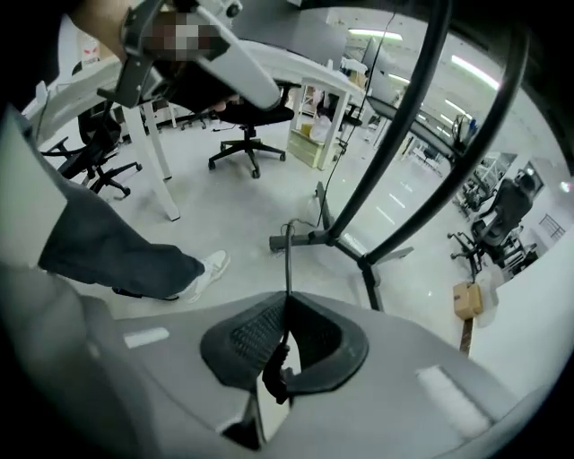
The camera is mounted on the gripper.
Does the gap between the lens and pixel (391,128) exceed 0.1 m? Write 1 for yes and 0 for no.

1

i need the depth for the white shoe located at (209,268)

0.458 m

I'd like to know which is nearer the camera: pixel (273,202) or pixel (310,176).

pixel (273,202)

Length of the straight line joining the white shoe located at (209,268) and pixel (391,128)?

0.723 m

Is pixel (348,216) more in the foreground than pixel (409,194)? Write 1 for yes and 0 for no.

1

